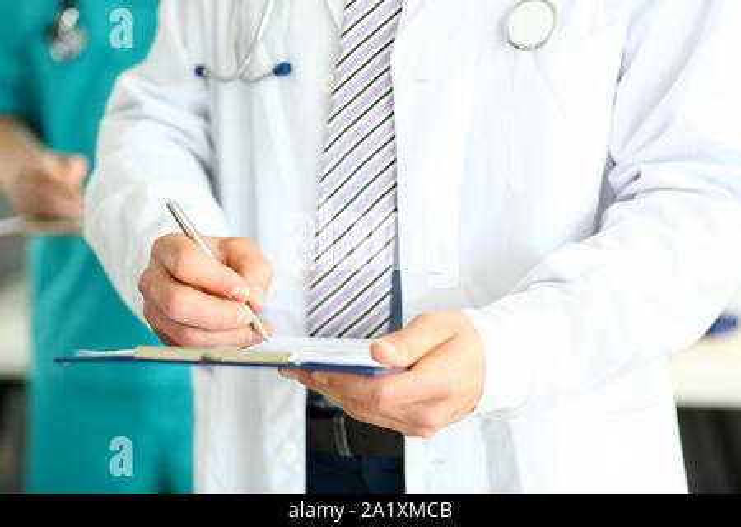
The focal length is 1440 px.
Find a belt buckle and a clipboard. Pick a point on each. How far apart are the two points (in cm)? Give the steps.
Belt buckle: at (341, 435), depth ≈ 132.6 cm
Clipboard: at (256, 356), depth ≈ 104.4 cm
Offset across the image ≈ 10.7 cm
Depth offset = 132.6 - 104.4 = 28.2 cm
Distance = √(offset across the image² + depth offset²) = √(10.7² + 28.2²) = 30.2 cm
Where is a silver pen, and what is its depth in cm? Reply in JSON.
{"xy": [208, 251], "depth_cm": 118.8}
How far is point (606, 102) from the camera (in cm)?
122.5
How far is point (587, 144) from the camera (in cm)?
123.5
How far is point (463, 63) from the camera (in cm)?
125.3
